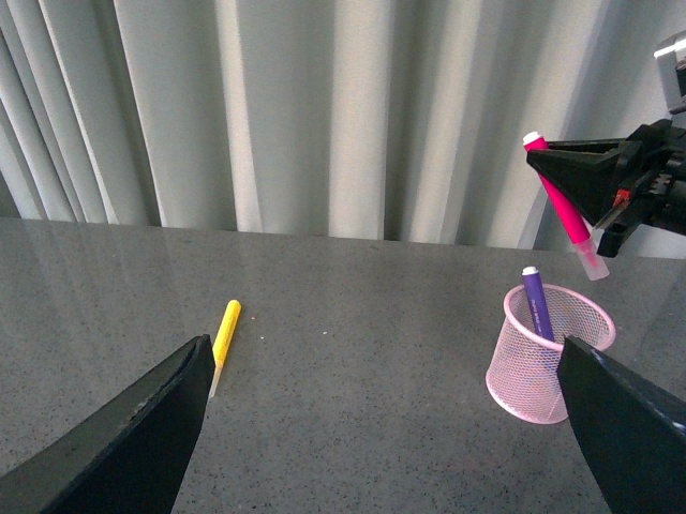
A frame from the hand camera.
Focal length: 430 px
- From this vantage point, how far off is the cup at (536, 375)? [millimetres] A rough figure will do. Answer in a sentence.
- I'd say 356 mm.
- Depth to the spot at (353, 91), please. [millimetres] A rough figure will do. Tell me briefly.
- Around 542 mm.
- does the spot at (573, 395) exceed 200 mm in distance from the camera
- No.
- Next, the distance between the cup at (536, 375) and the spot at (353, 91). [millimetres] A rough figure will do. Answer in a sentence.
- I get 393 mm.
- Which of the spot at (76, 436) and the spot at (617, 132) is at the greater distance from the camera? Tell me briefly.
- The spot at (617, 132).
- distance camera the spot at (430, 482)
[millimetres] A rough figure will do. Tell me briefly.
- 332 mm or so.
- Report the depth value at the spot at (424, 322). [millimetres] A rough figure will do. Tell me briefly.
- Looks like 499 mm.
- How far would I have to move to get from the spot at (573, 395) to the spot at (424, 322) in a straight line? [millimetres] A rough figure will do. Tell me briefly.
- roughly 410 mm
